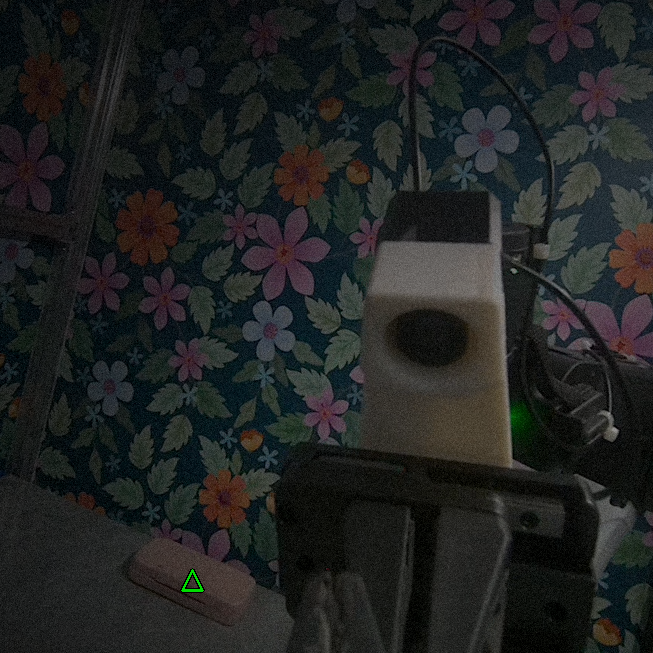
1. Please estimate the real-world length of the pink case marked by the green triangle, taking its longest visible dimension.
164 millimeters
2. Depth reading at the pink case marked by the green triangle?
663 millimeters
